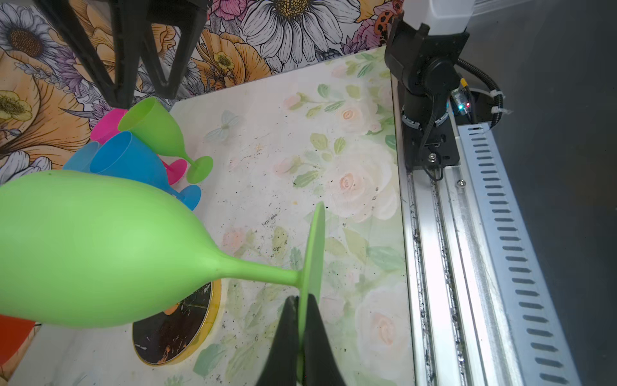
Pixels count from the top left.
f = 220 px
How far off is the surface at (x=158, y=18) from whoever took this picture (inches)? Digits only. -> 7.1
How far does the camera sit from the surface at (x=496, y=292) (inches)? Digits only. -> 9.3
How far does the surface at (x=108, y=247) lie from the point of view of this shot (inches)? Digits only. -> 3.5
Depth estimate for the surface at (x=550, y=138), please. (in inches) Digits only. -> 11.4
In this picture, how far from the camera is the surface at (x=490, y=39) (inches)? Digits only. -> 16.1
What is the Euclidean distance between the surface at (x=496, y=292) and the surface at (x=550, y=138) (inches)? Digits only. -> 8.4
